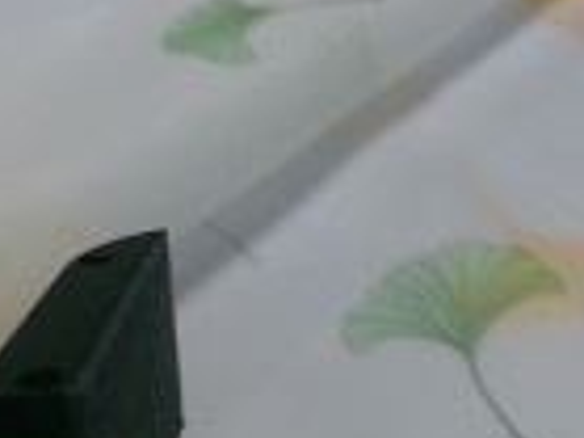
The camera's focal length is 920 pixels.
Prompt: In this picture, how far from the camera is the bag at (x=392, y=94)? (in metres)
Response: 0.281 m.

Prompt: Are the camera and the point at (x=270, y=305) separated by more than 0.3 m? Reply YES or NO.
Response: NO.

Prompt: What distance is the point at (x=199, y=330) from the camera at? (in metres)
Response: 0.217 m.

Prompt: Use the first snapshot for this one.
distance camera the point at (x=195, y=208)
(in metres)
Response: 0.247 m.

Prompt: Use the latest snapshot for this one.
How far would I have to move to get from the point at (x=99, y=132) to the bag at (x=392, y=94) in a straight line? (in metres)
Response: 0.087 m.

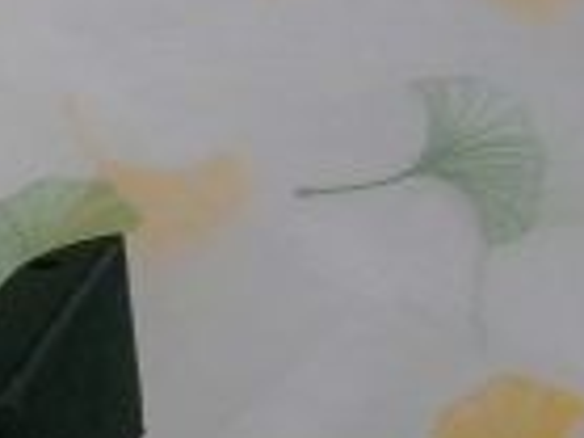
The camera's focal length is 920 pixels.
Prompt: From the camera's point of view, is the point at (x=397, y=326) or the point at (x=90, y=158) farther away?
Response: The point at (x=90, y=158).

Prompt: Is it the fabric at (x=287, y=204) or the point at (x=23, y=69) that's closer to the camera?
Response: The fabric at (x=287, y=204).

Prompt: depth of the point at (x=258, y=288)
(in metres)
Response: 0.205 m.

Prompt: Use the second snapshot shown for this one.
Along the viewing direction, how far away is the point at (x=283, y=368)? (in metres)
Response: 0.191 m.

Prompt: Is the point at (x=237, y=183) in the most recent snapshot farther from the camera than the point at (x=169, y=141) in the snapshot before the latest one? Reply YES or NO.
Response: NO.

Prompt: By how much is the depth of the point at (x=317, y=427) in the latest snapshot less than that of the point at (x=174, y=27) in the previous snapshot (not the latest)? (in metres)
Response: 0.125 m.

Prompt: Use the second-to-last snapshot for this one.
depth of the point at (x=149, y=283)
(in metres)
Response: 0.102 m.

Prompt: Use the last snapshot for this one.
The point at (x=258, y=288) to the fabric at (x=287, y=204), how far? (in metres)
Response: 0.026 m.

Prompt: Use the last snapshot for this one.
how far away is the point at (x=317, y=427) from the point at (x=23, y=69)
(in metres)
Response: 0.136 m.

